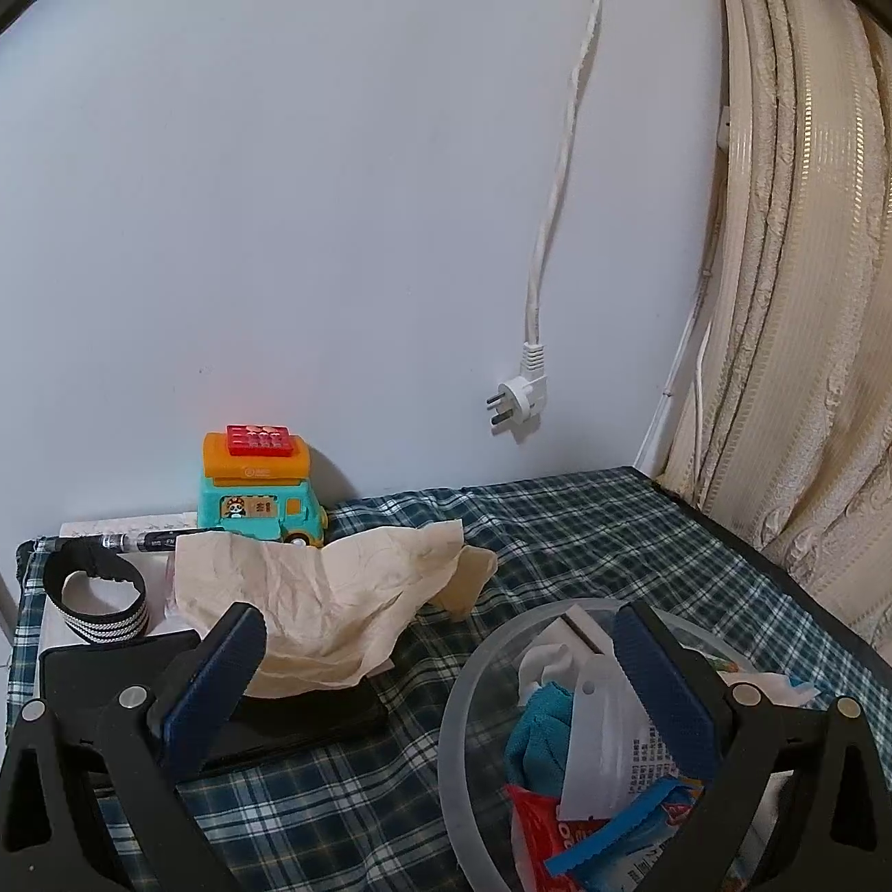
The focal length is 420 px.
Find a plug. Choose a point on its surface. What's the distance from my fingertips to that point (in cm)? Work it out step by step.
Where the fingertips would meet: at (441, 591), depth ~ 13.1 cm
Plug: at (517, 401), depth ~ 34.2 cm
Forward = object depth - fingertip depth = 34.2 - 13.1 = 21.1 cm
Right of the fingertips ~ 6.2 cm
Down from the fingertips ~ -10.1 cm
Straight-line distance = sqrt(forward**2 + right**2 + down**2) = sqrt(21.1**2 + 6.2**2 + (-10.1)**2) = 24.2 cm
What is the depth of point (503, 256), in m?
0.292
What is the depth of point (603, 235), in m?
0.330
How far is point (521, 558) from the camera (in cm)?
30.7
